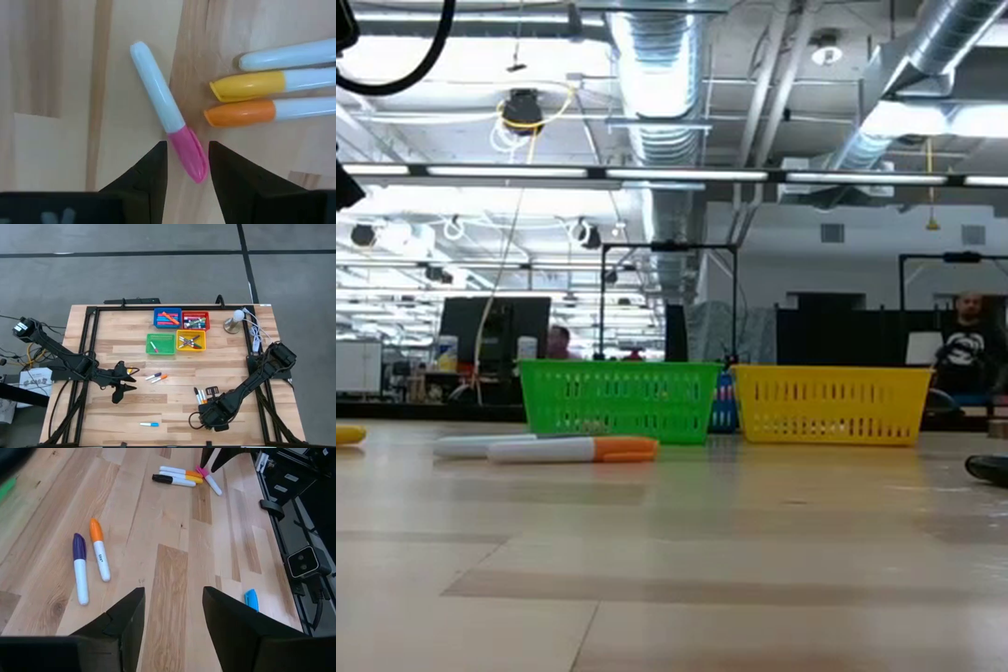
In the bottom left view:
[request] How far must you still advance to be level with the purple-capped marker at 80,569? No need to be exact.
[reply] 11 centimetres
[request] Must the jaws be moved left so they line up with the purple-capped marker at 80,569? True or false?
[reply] True
